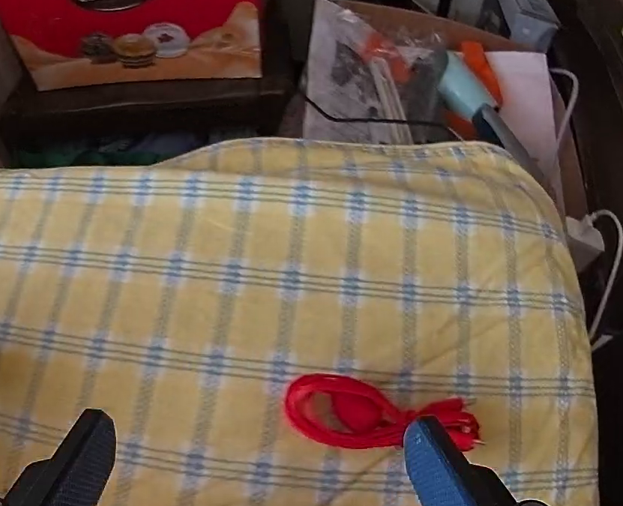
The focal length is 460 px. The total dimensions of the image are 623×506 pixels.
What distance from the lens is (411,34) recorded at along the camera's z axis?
566 mm

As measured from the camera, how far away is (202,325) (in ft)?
0.693

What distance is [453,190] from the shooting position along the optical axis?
0.867 ft

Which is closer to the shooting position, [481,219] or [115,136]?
[481,219]

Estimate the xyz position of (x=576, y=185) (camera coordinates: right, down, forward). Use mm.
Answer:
(333, -90, 507)

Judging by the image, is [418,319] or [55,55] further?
[55,55]

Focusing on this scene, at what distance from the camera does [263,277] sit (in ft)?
0.741

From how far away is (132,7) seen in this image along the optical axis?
45.2 centimetres

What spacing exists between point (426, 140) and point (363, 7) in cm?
22.9

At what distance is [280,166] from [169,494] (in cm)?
20.2

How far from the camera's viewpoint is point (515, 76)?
0.576 m

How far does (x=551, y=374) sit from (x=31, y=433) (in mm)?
259

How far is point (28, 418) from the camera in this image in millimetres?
180

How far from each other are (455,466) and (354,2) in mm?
616

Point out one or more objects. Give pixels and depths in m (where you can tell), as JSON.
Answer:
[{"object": "cluttered carton", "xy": [382, 71], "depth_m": 0.541}, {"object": "red cord", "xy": [340, 410]}, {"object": "yellow checked cloth", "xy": [273, 261], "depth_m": 0.230}]

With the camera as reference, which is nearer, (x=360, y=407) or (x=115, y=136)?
(x=360, y=407)

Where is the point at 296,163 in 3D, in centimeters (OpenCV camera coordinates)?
(-0.9, -5.7, 28.9)

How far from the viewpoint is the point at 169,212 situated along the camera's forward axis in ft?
0.789
